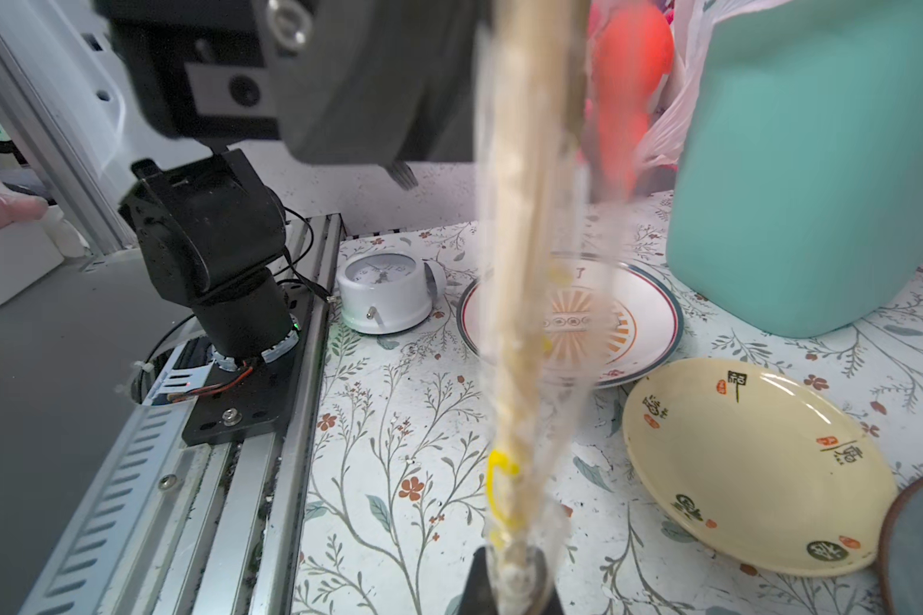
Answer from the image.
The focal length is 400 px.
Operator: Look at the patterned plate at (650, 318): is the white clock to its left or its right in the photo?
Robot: left
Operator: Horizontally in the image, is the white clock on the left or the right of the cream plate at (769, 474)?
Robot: left
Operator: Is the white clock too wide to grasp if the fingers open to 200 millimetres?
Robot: no
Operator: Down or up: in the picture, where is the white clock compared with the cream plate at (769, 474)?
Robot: up
